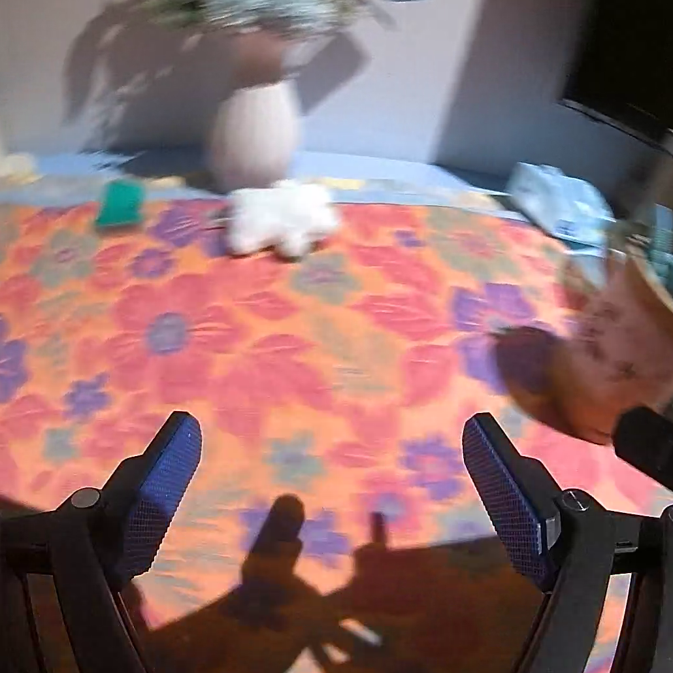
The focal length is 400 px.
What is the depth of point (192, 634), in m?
0.132
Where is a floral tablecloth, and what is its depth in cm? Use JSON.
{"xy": [176, 330], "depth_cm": 25.6}
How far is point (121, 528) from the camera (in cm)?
6.4
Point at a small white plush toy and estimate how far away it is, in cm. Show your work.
Position in the image: (281, 217)
Edges: (224, 234), (335, 210)
Size in pixels = sqrt((335 - 224)^2 + (234 - 210)^2) = 114 px
Physical size ≈ 9.2 cm
Depth = focal length * physical size / size in pixels = 400 * 9.2 / 114 = 32.3 cm
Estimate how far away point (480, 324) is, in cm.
30.2
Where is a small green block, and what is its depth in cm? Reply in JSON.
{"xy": [118, 203], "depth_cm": 30.8}
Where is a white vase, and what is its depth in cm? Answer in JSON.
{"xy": [254, 134], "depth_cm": 32.9}
